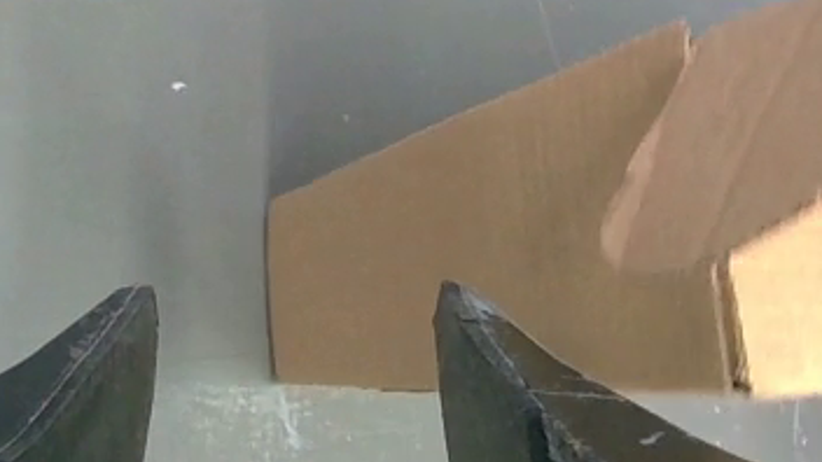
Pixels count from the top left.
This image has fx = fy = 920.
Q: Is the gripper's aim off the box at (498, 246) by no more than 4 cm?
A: No
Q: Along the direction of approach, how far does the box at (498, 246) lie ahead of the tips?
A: About 3.9 cm
